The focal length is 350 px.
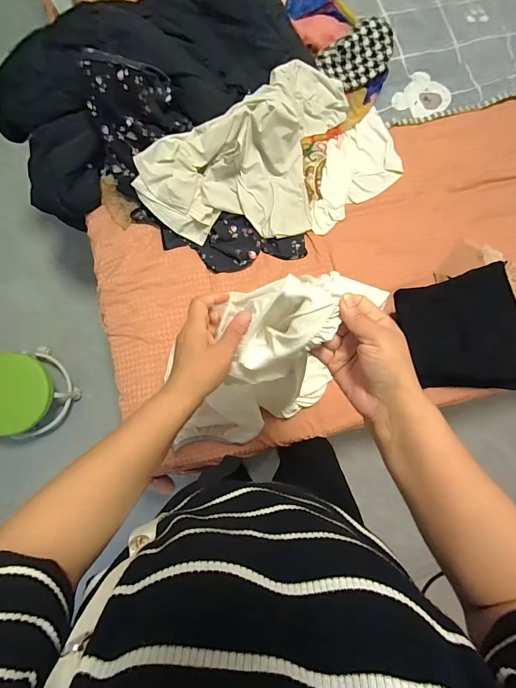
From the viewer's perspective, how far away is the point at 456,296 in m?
0.84

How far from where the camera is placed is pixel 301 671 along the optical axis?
18.2 centimetres

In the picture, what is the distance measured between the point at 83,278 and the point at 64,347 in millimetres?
265

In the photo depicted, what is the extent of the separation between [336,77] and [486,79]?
1.665 feet

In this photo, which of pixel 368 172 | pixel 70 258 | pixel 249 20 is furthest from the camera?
pixel 70 258

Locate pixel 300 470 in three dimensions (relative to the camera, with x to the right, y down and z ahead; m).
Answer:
(0.089, 0.262, 0.721)

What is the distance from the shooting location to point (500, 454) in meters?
1.64

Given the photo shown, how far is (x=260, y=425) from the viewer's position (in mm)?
711

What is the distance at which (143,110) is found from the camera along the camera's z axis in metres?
0.71

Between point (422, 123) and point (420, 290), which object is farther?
point (422, 123)

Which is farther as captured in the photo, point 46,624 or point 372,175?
point 372,175

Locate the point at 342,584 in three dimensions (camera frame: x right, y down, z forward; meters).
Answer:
(0.053, 0.151, 0.218)

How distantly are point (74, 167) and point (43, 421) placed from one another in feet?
2.75

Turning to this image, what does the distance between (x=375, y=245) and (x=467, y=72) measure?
61.4 centimetres

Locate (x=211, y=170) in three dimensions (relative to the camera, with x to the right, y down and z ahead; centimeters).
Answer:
(-10.7, -39.7, 79.4)

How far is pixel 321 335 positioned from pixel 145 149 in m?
0.66

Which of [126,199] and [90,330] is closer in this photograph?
[126,199]

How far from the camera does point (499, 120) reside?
98.7cm

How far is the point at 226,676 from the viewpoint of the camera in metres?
0.18

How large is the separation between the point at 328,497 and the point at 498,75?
126.0 centimetres

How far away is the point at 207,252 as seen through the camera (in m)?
0.85

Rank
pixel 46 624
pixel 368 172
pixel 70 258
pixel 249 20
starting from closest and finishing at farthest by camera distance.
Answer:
1. pixel 46 624
2. pixel 249 20
3. pixel 368 172
4. pixel 70 258

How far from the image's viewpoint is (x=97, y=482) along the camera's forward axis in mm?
323
